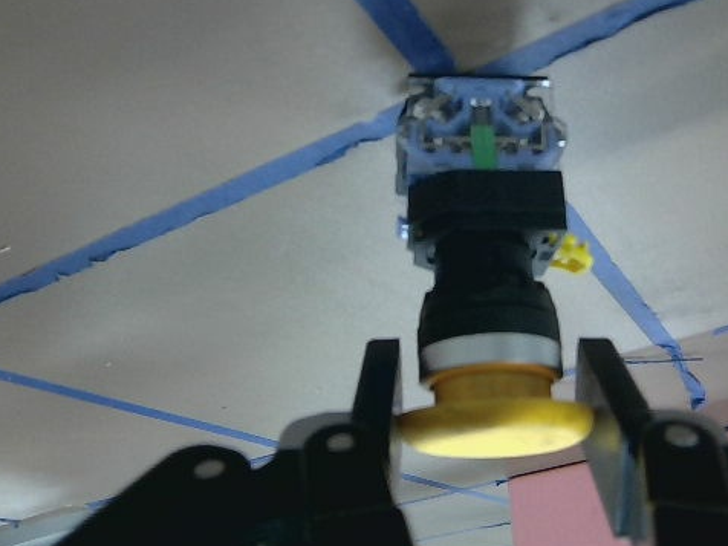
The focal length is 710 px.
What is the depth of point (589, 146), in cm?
19.2
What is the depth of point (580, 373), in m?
0.148
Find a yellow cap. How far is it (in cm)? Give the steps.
Pixel: (496, 412)
Opposite edges: (413, 411), (589, 411)
Span in pixels = 589 - 413 = 176 px
True span ≈ 3.3 cm
Distance = focal length · true span / span in pixels = 710 · 3.3 / 176 = 13.3 cm
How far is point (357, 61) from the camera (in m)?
0.157
